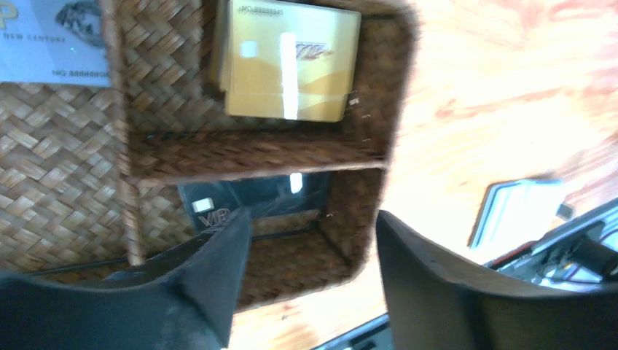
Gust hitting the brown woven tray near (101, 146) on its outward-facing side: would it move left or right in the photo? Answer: right
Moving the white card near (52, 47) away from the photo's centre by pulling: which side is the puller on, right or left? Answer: left
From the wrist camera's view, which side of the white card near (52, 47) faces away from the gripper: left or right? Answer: left
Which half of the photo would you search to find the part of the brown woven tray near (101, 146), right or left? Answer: left
